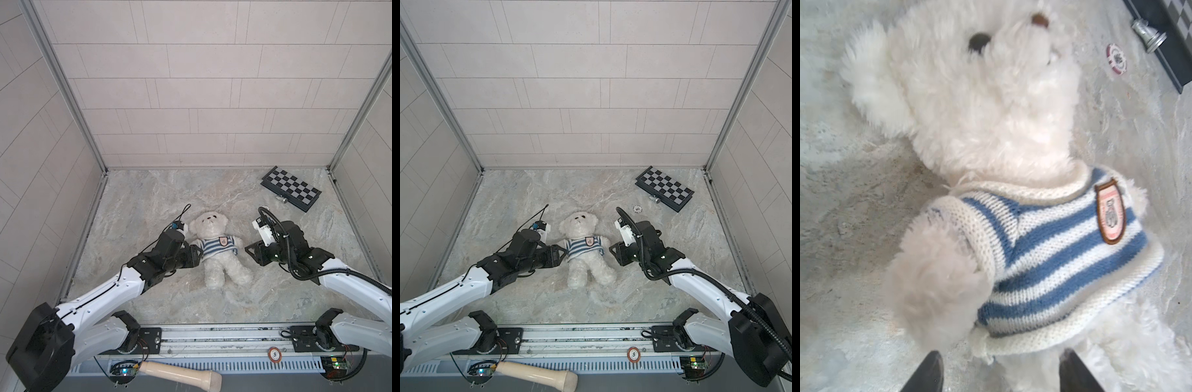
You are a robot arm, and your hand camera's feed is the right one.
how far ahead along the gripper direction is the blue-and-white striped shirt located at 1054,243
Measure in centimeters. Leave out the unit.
5.2
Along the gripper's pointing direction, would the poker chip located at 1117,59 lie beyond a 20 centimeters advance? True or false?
true
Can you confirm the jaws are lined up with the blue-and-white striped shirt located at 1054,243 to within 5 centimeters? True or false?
true
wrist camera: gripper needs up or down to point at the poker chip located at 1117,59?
up
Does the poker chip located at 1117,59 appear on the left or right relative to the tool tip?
right
